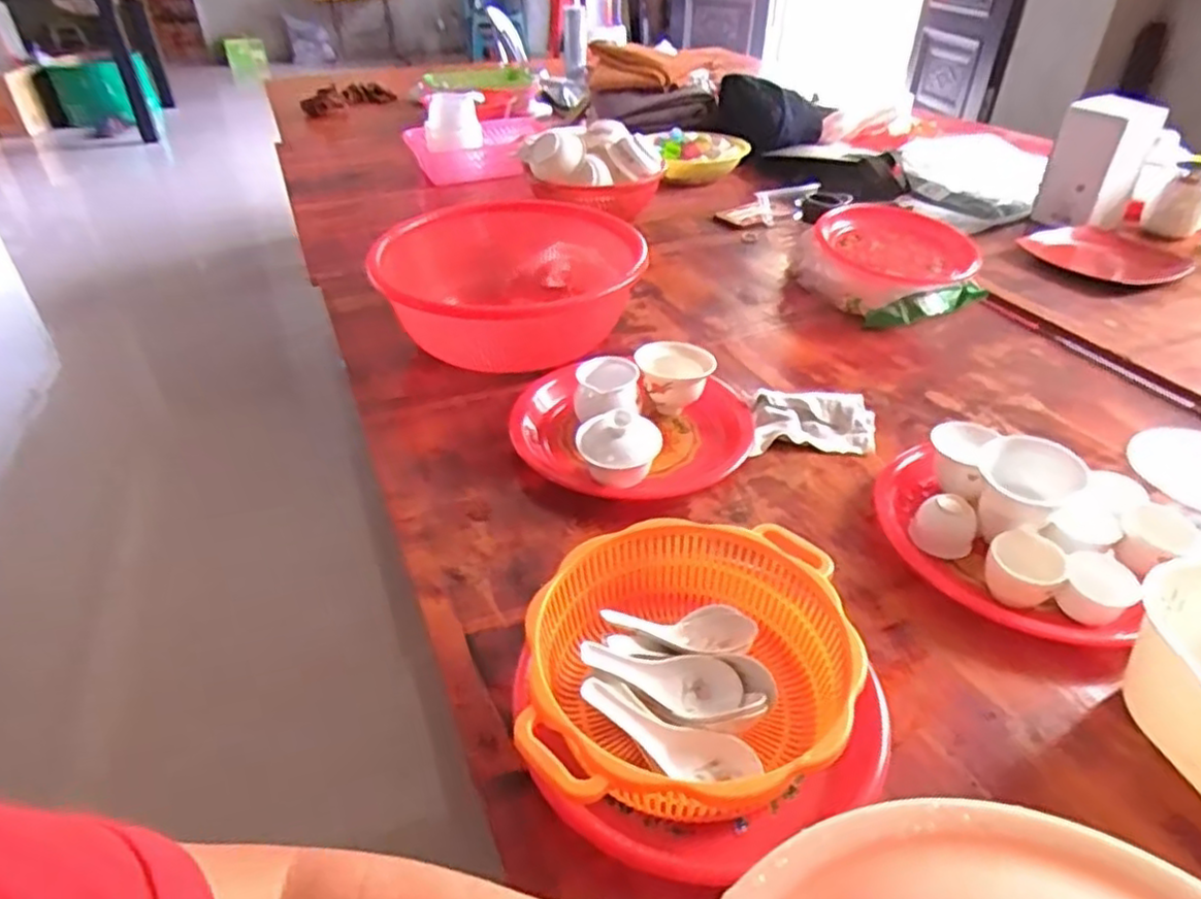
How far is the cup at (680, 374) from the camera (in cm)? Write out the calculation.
Edges: (635, 363), (717, 363)
True size parallel to the image plane ≈ 9.4 cm
Apparent size = 717 − 635 = 82 px
Focal length ≈ 720 px
Depth = focal length × true size / apparent size = 720 × 9.4 / 82 = 82.5 cm
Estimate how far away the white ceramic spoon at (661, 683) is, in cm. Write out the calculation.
Edges: (583, 663), (742, 683)
True size parallel to the image plane ≈ 11.2 cm
Apparent size = √((742 − 583)² + (683 − 663)²) = 160 px
Depth = focal length × true size / apparent size = 720 × 11.2 / 160 = 50.4 cm
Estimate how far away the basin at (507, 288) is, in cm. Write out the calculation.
Edges: (365, 265), (647, 265)
True size parallel to the image plane ≈ 38.0 cm
Apparent size = 647 − 365 = 282 px
Depth = focal length × true size / apparent size = 720 × 38.0 / 282 = 97.0 cm
